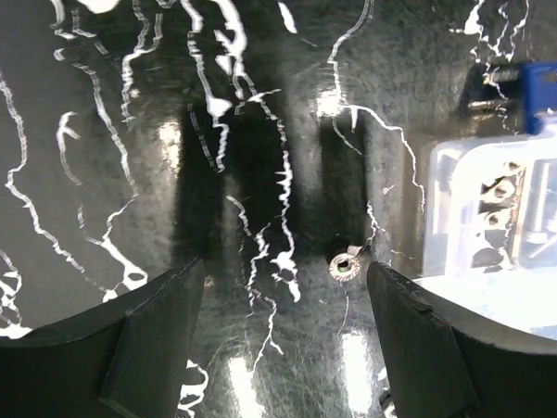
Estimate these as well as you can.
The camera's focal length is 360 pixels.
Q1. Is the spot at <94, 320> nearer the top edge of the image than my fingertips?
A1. No.

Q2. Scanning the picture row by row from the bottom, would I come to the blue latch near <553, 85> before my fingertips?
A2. No.

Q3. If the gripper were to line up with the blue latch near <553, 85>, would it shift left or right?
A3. Pretty sure it's right.

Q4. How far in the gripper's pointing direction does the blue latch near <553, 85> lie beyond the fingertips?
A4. Approx. 1.3 inches.

